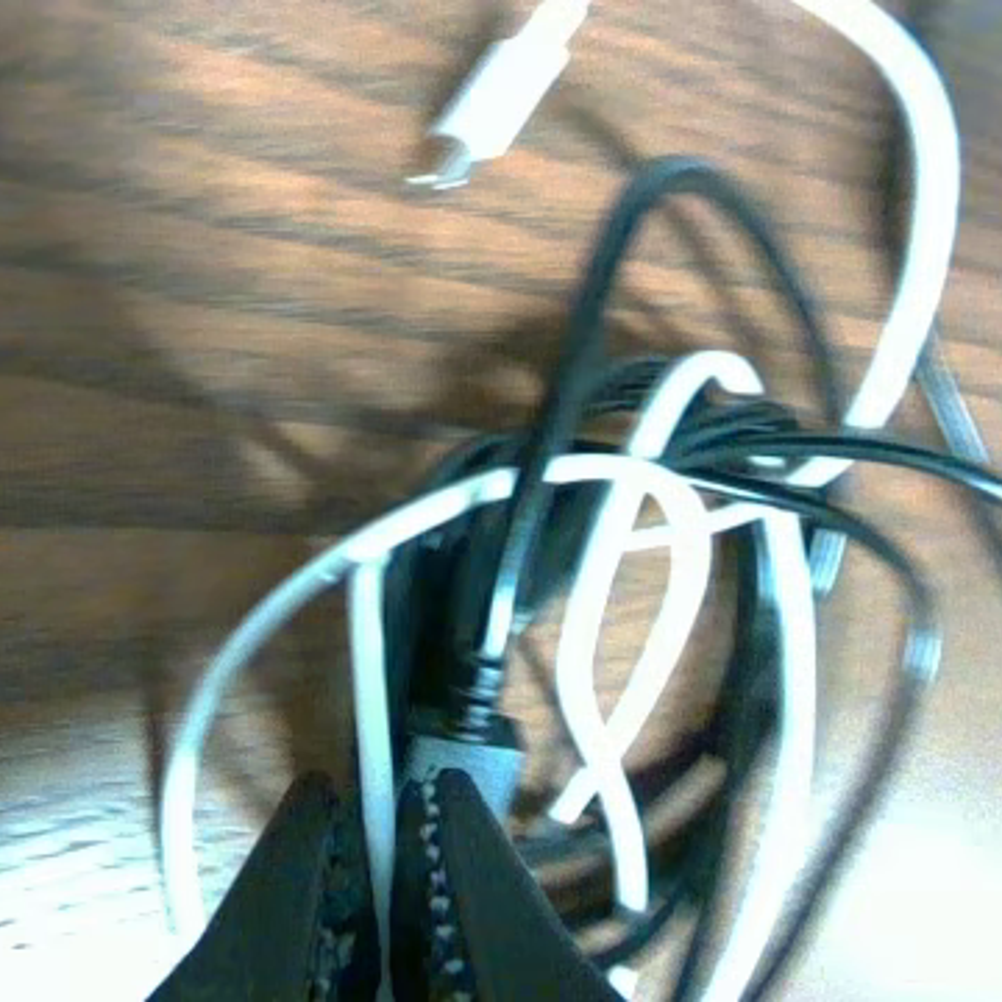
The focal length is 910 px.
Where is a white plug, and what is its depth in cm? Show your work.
Position in the image: (513, 73)
Edges: (471, 71), (530, 113)
Apparent size = √((530 − 471)² + (113 − 71)²) = 72 px
True size ≈ 1.1 cm
Distance from the camera = focal length × true size / apparent size = 910 × 1.1 / 72 = 13.9 cm
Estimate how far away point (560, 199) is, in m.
0.145
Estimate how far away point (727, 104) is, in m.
0.166
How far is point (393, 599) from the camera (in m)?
0.116
